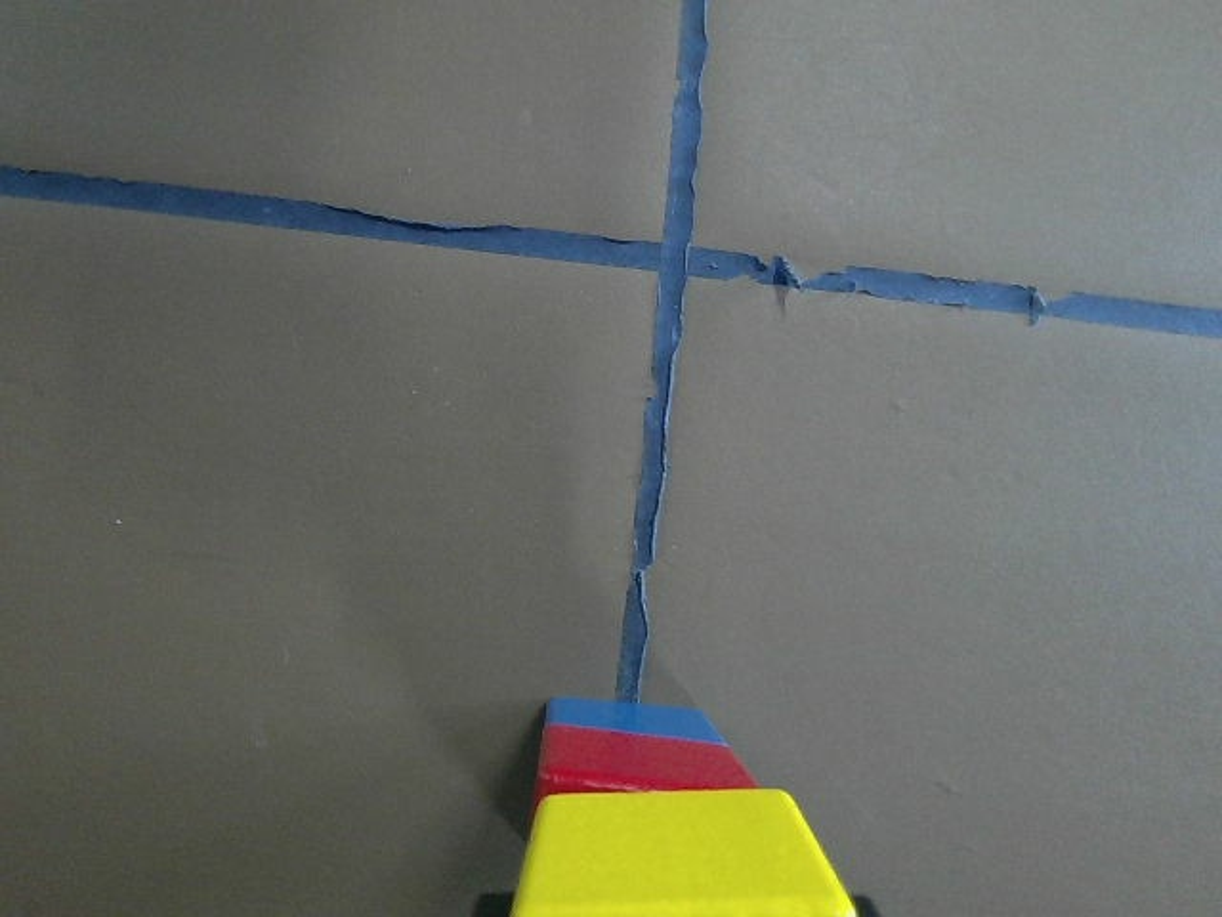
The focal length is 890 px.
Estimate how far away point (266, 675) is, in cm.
28.0
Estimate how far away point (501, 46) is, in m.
0.299
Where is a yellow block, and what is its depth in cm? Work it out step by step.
Pixel: (694, 851)
Edge pixels: (527, 853), (821, 853)
Span in pixels = 821 - 527 = 294 px
Real span ≈ 4.9 cm
Distance from the camera = focal length * real span / span in pixels = 890 * 4.9 / 294 = 14.8 cm
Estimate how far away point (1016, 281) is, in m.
0.305
